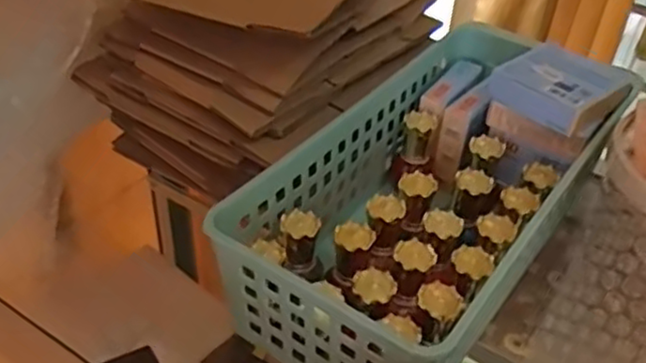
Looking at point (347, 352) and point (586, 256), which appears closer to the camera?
point (347, 352)

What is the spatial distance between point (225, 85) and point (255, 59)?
0.027 meters

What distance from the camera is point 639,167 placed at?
13.85 inches

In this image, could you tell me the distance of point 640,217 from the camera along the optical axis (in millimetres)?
343

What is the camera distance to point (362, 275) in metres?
0.346

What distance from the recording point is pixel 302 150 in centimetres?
38.8

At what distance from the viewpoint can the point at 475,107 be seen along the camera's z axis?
456 millimetres

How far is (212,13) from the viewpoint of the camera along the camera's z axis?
1.487 ft

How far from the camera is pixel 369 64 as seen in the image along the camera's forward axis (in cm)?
48.0

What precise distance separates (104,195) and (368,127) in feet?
1.524

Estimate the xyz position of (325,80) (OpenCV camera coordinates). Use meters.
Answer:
(0.001, -0.066, 0.448)

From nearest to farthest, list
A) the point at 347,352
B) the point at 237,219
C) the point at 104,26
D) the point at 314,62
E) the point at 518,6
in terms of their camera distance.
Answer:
the point at 347,352
the point at 237,219
the point at 314,62
the point at 104,26
the point at 518,6

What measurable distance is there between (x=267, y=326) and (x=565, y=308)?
15.8 centimetres

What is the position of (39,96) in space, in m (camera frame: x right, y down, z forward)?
(-0.193, -0.058, 0.462)

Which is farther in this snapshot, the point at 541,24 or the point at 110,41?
the point at 541,24

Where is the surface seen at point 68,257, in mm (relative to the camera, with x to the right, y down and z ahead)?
(-298, 89, 786)

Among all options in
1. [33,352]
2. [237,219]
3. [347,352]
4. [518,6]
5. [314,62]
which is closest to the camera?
[347,352]

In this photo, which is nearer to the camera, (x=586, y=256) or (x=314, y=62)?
(x=586, y=256)

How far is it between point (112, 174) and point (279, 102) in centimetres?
44.3

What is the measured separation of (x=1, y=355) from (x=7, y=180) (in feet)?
0.842

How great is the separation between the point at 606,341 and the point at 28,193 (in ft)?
1.331

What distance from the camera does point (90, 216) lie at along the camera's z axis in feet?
2.604

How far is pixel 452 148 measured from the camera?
472 mm
